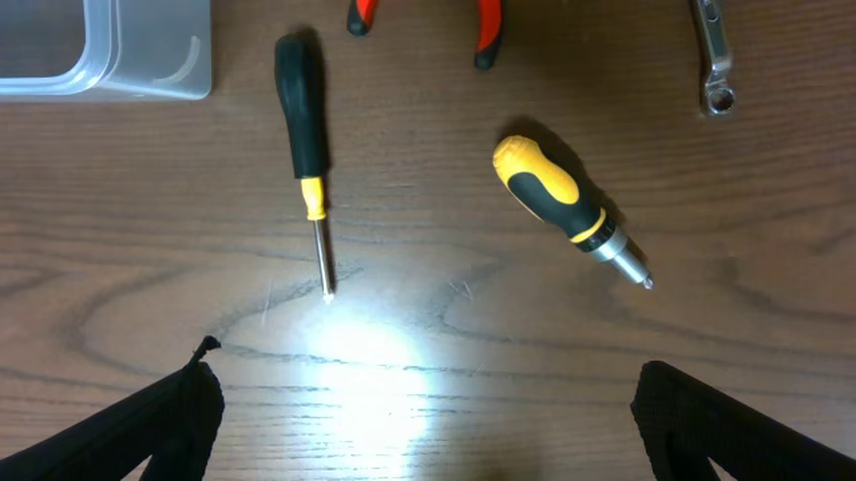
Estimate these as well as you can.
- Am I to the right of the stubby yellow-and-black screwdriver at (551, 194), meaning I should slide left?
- no
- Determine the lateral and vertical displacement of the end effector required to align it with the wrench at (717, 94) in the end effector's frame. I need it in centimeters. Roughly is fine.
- right: 16 cm, up: 5 cm
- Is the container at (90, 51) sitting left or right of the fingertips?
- left
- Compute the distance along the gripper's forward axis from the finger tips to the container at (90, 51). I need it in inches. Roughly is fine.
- 4 in
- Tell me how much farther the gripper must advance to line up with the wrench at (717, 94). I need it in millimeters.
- 172 mm
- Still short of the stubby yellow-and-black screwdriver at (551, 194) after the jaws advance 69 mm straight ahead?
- yes
